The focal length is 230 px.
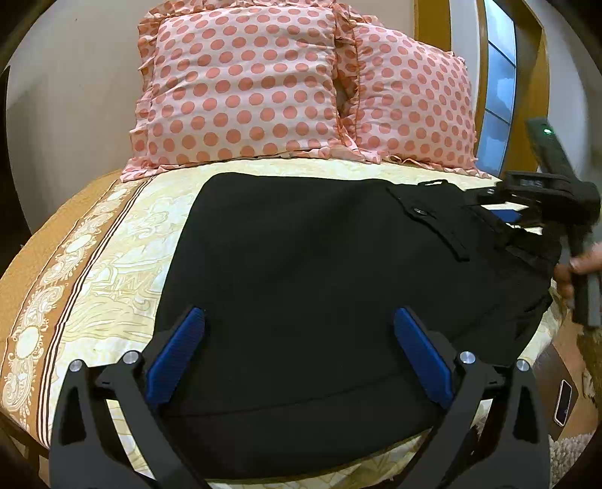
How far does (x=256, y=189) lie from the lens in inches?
9.00

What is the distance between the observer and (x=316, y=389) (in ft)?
0.303

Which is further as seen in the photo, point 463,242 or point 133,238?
point 133,238

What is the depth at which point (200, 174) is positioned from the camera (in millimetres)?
358

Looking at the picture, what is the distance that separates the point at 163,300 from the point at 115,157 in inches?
23.41

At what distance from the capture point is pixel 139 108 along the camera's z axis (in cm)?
37.4

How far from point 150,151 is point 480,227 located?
571mm

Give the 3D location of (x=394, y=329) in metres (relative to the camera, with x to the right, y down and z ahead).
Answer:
(0.052, 0.045, 0.114)

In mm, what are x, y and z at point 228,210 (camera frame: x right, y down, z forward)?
(-64, -32, 200)

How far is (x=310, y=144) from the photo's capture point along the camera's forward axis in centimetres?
43.8

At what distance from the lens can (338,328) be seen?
0.398 ft

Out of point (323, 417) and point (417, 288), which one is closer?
point (323, 417)

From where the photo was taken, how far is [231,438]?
6.8 centimetres

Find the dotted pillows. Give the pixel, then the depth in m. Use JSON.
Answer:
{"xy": [241, 86], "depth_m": 0.364}

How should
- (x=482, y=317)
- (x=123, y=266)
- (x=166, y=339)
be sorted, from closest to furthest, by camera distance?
1. (x=166, y=339)
2. (x=482, y=317)
3. (x=123, y=266)

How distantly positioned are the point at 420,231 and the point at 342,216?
0.072 metres

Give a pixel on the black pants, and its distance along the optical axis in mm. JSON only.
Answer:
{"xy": [320, 293], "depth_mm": 139}

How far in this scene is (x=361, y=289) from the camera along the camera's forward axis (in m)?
0.142
